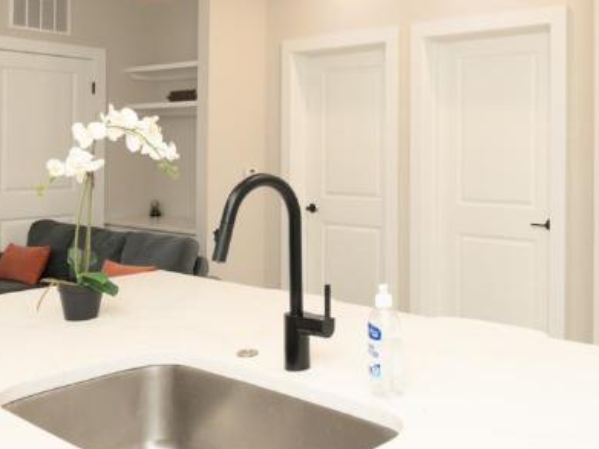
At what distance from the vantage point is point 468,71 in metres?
4.13

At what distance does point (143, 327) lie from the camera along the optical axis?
190cm

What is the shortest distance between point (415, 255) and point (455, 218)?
330mm

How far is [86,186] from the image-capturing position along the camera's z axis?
2306 millimetres

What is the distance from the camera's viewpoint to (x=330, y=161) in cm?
497

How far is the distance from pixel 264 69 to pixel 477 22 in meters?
1.84

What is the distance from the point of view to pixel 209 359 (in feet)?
5.21

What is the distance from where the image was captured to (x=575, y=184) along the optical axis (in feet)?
11.7

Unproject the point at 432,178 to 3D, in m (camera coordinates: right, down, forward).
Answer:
(0.82, -0.28, 4.27)

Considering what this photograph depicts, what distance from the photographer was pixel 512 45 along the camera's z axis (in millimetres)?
3898

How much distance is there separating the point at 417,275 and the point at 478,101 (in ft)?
3.60

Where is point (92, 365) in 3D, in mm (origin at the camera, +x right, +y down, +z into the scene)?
(-398, 273, 1584)

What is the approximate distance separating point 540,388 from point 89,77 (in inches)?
207

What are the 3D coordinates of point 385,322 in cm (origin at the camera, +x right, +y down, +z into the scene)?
(16, 17, 130)

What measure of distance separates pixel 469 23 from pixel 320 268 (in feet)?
6.56

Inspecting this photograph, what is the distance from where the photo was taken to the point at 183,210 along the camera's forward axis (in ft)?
19.9

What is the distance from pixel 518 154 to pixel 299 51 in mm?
1827

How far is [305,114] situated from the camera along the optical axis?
509 centimetres
